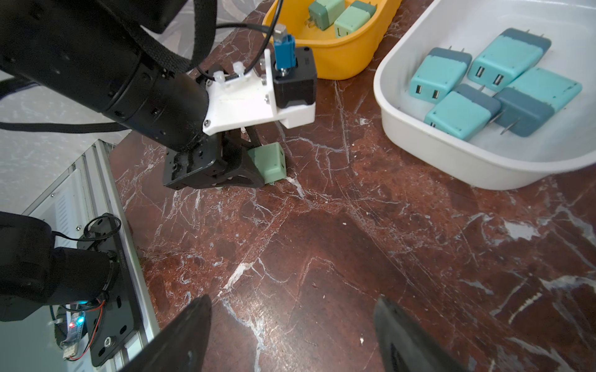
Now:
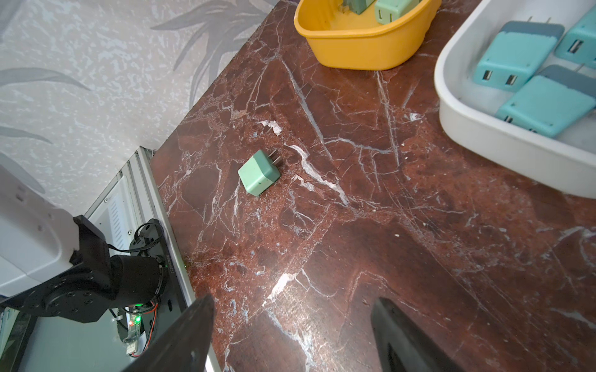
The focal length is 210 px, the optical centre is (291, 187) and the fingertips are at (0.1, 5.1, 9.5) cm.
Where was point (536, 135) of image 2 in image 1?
[452, 137]
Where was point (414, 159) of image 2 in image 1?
[361, 157]
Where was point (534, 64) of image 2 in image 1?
[450, 82]
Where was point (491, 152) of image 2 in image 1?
[420, 151]
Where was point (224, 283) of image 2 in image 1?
[180, 276]
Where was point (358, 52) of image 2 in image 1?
[317, 61]
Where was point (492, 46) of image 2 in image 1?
[421, 66]
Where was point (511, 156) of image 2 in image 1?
[434, 155]
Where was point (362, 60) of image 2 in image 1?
[321, 68]
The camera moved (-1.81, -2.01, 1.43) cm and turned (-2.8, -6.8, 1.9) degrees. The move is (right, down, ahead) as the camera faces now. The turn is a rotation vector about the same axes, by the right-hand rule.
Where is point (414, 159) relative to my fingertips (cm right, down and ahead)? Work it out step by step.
Match in image 1: (361, 157)
Lens distortion: small
With the camera's turn undone = (361, 157) rotated by (2.8, 6.8, -1.9) degrees = (389, 142)
Shift in x = 389 - 414 = -25 px
Pixels from centre = 389 - 291 = 98 px
Depth = (focal length * move right - pixels from centre * move ahead) / shift = (210 * (-1.81) - 98 * 1.43) / (-25) = (-380.1 - 140.14) / (-25) = -520.24 / (-25) = 20.8 cm
Right of the camera ≈ 12.2 cm
Down from the camera ≈ -2.6 cm
From the fingertips = (right, down, depth) - fingertips = (12.2, -2.6, 20.8) - (0.1, 5.1, 9.5) = (12.1, -7.7, 11.3) cm
Between the fingers? no
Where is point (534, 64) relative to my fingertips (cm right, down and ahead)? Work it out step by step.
Match in image 1: (450, 82)
Lens distortion: small
With the camera's turn undone = (450, 82) rotated by (2.8, 6.8, -1.9) degrees = (494, 50)
Shift in x = 494 - 534 = -40 px
Pixels from centre = 494 - 291 = 203 px
Depth = (focal length * move right - pixels from centre * move ahead) / shift = (210 * (-1.81) - 203 * 1.43) / (-40) = (-380.1 - 290.29) / (-40) = -670.39 / (-40) = 16.8 cm
Right of the camera ≈ 19.5 cm
Down from the camera ≈ -9.2 cm
From the fingertips = (right, down, depth) - fingertips = (19.5, -9.2, 16.8) - (0.1, 5.1, 9.5) = (19.4, -14.3, 7.3) cm
Between the fingers? no
